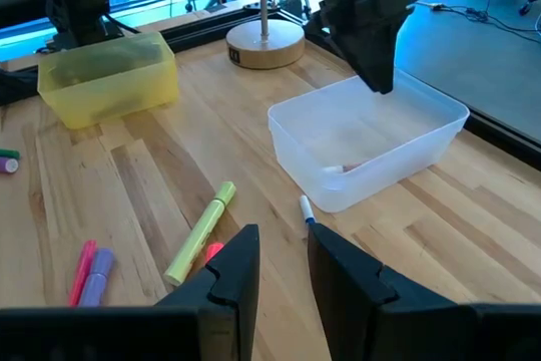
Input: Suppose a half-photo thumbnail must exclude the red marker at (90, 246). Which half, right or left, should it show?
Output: right
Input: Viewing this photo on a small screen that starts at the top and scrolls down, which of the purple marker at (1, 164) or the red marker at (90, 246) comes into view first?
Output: the purple marker
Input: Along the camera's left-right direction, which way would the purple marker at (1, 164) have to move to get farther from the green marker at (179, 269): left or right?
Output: left
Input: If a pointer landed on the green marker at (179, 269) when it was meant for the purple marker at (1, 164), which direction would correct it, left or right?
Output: left
